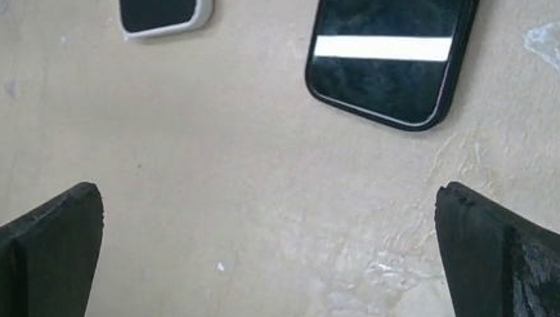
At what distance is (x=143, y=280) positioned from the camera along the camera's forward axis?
39.2cm

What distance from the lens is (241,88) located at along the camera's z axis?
0.324m

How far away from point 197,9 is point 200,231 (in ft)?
0.447

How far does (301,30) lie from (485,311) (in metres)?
0.209

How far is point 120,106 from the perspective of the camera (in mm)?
385

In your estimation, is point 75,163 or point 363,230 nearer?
point 363,230

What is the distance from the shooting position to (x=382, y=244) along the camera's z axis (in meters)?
0.284

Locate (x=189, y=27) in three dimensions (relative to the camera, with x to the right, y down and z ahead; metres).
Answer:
(-0.054, -0.078, 0.329)

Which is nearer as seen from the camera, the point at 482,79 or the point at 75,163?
the point at 482,79

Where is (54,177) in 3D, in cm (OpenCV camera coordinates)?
(-17.8, 1.4, 43.9)

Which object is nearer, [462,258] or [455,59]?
[462,258]

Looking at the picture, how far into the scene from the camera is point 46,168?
0.444 meters

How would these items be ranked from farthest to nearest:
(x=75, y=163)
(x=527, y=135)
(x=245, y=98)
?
1. (x=75, y=163)
2. (x=245, y=98)
3. (x=527, y=135)

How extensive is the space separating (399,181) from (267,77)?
9.4 centimetres

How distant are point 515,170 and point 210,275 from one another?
7.70 inches

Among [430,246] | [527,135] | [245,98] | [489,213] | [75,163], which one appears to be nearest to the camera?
[489,213]

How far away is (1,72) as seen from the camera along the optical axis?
467 millimetres

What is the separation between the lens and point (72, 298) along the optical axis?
0.126 metres

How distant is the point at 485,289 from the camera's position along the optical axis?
115 mm

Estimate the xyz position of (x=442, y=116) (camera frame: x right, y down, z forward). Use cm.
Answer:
(7.3, -1.9, 25.2)

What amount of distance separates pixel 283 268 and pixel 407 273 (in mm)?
75

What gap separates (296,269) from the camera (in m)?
0.316

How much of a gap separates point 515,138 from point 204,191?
186mm
